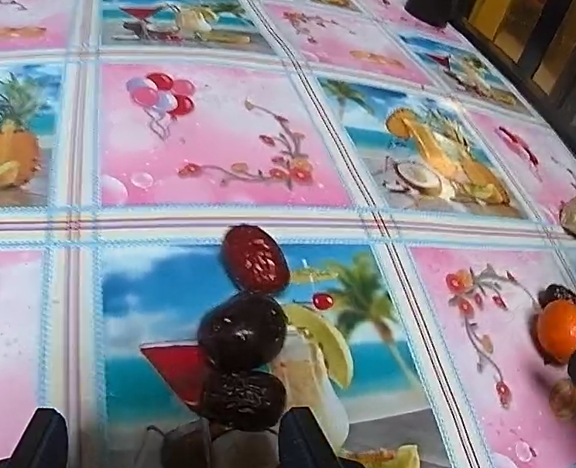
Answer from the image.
Prompt: Tell me the distance between the camera and the spot at pixel x=365, y=314. No need to be exact.
Response: 20 cm

Prompt: Depth of the spot at pixel x=281, y=256 from the viewer? No need to be exact.
Response: 18 cm

Prompt: How far off is the spot at pixel x=234, y=266 from the spot at pixel x=365, y=314? No need to be exact.
Response: 6 cm

Prompt: the spot at pixel x=450, y=41 vs the spot at pixel x=504, y=123, which is further away
Response: the spot at pixel x=450, y=41

